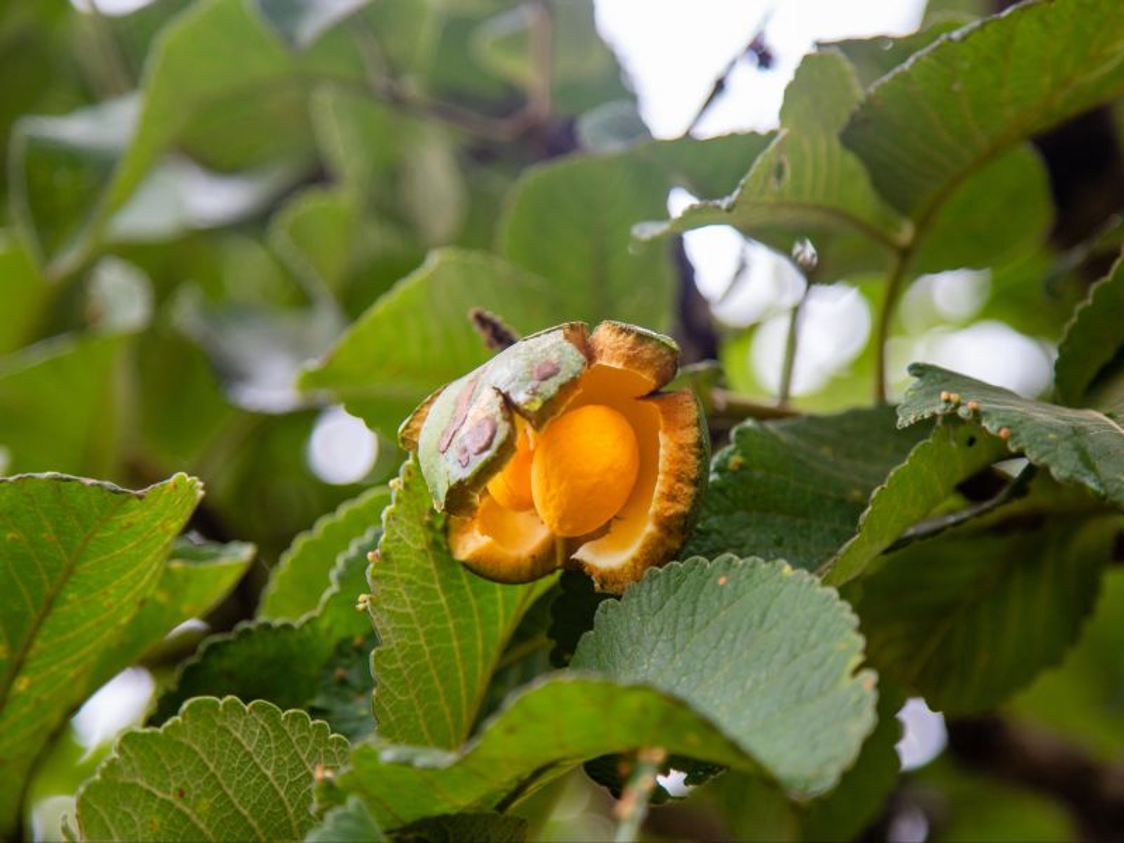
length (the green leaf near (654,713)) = 8.6 centimetres
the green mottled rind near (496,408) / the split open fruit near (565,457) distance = 2.0 centimetres
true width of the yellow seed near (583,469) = 1.8 centimetres
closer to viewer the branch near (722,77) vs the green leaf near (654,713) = The green leaf
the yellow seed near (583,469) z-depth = 31.7 centimetres
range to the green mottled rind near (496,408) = 30.3 centimetres
